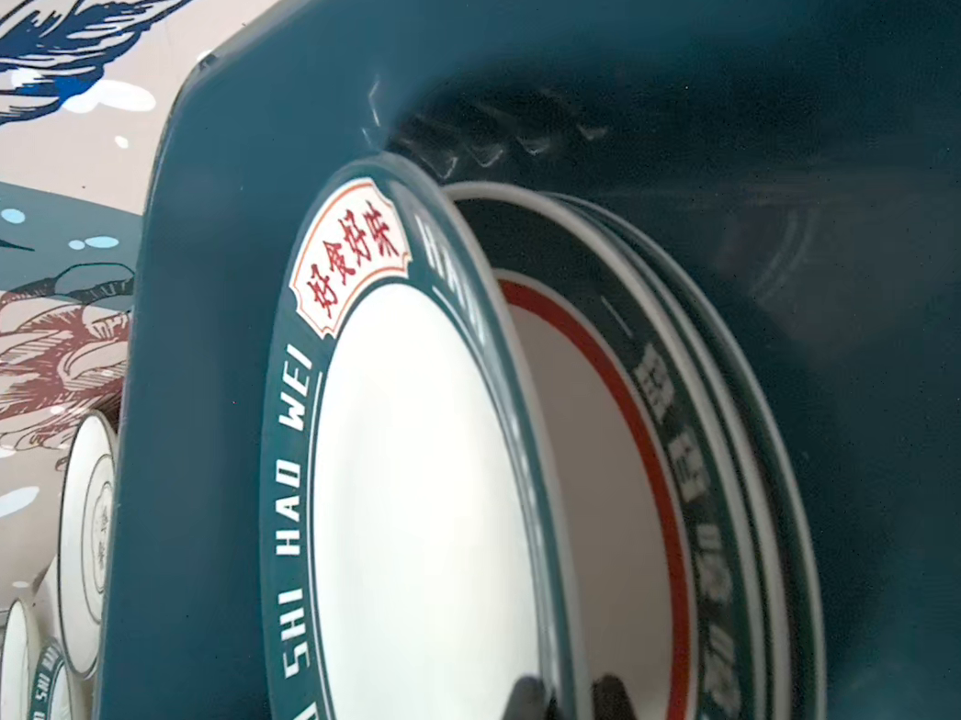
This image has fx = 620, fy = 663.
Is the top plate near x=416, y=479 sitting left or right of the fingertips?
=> Left.
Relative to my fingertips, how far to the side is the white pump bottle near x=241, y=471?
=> No white pump bottle in view.
